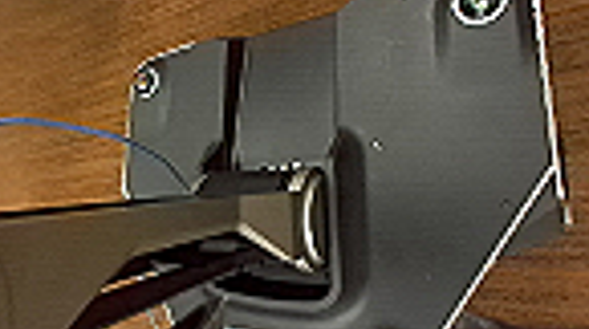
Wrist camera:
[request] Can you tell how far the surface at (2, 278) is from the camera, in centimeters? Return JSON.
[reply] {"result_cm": 15.1}
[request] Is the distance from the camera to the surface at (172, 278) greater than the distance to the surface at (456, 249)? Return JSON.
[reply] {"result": false}
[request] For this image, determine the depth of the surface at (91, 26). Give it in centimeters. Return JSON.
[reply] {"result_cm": 107.8}
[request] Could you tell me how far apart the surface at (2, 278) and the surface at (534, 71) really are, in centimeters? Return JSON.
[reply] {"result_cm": 47.1}
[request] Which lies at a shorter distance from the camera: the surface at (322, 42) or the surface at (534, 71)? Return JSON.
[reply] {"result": "surface at (534, 71)"}
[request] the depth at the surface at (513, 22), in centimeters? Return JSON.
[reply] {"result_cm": 40.5}
